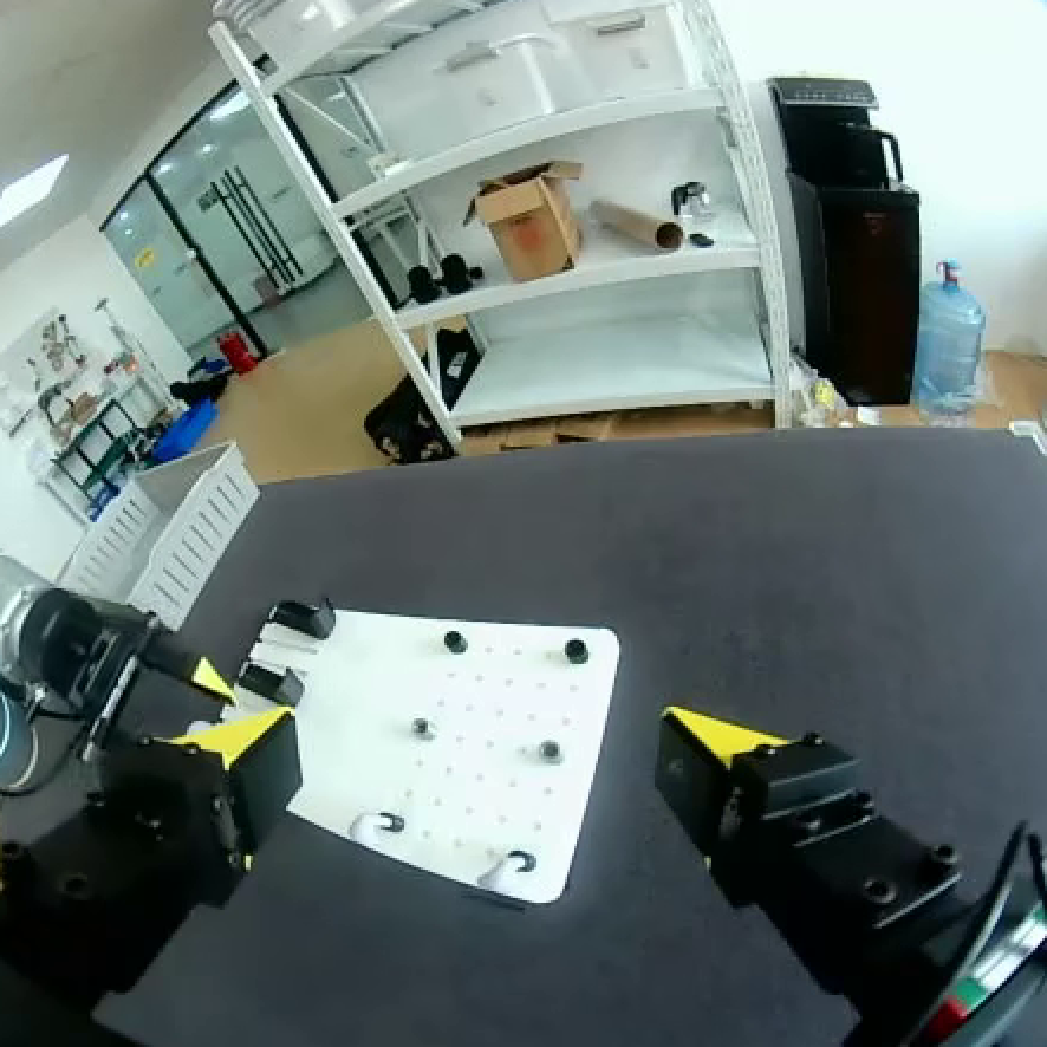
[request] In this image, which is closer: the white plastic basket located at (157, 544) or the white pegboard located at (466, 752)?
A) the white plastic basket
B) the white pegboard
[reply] B)
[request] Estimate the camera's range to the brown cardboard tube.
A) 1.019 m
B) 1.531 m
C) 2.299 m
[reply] A)
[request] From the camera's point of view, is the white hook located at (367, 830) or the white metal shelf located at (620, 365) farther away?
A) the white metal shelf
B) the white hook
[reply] A)
